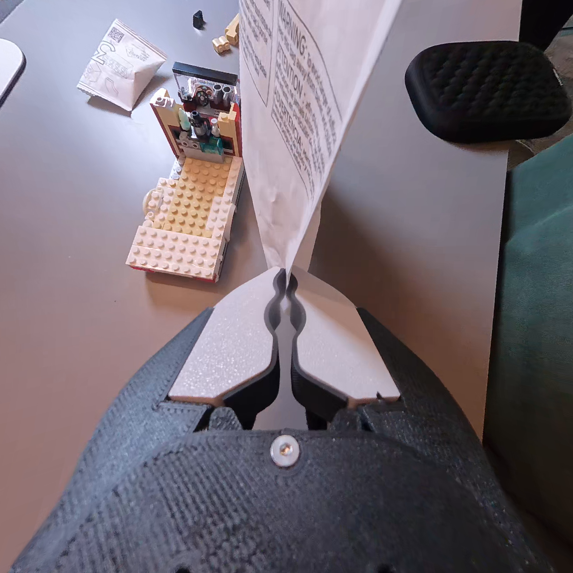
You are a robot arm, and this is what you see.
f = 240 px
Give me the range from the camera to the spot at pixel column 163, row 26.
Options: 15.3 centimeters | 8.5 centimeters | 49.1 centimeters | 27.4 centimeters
27.4 centimeters
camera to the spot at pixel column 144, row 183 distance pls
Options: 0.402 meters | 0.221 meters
0.221 meters
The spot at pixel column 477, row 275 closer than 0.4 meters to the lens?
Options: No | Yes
Yes
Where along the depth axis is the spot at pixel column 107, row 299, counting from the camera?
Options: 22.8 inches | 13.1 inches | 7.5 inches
7.5 inches
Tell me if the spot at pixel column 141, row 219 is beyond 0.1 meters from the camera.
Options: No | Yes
Yes
